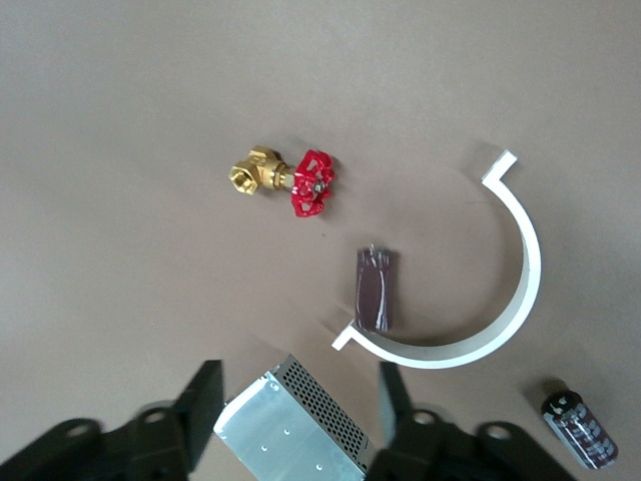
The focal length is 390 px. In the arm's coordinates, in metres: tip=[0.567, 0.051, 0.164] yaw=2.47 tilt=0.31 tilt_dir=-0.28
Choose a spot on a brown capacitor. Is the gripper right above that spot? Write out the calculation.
Brown capacitor: pixel (376, 290)
Where the gripper would land: (365, 285)
Error right in the picture: about 0.008 m
Error up in the picture: about -0.004 m
Picture right, in the arm's axes = (cos(yaw), sin(yaw)) = (cos(2.47), sin(2.47)) = (-0.783, 0.622)
Picture up, in the arm's axes = (-sin(yaw), cos(yaw)) = (-0.622, -0.783)
Move = error right * picture right + error up * picture up = 0.008 * (-0.783, 0.622) + (-0.004) * (-0.622, -0.783) = (-0.004, 0.008) m
Target = tip + move = (0.567, 0.051) + (-0.004, 0.008) = (0.563, 0.059) m
Distance to move = sqrt((-0.004)^2 + 0.008^2) = 0.009 m
Lined up (within 0.02 m)? 0.009 < 0.02, so yes
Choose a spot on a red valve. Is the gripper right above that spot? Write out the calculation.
Red valve: pixel (305, 183)
Where the gripper would land: (365, 285)
Error right in the picture: about -0.038 m
Error up in the picture: about 0.081 m
Picture right, in the arm's axes = (cos(yaw), sin(yaw)) = (cos(2.47), sin(2.47)) = (-0.783, 0.622)
Picture up, in the arm's axes = (-sin(yaw), cos(yaw)) = (-0.622, -0.783)
Move = error right * picture right + error up * picture up = -0.038 * (-0.783, 0.622) + 0.081 * (-0.622, -0.783) = (-0.021, -0.087) m
Target = tip + move = (0.567, 0.051) + (-0.021, -0.087) = (0.546, -0.036) m
Distance to move = sqrt((-0.021)^2 + (-0.087)^2) = 0.089 m
Lined up (within 0.02 m)? 0.089 >= 0.02, so no
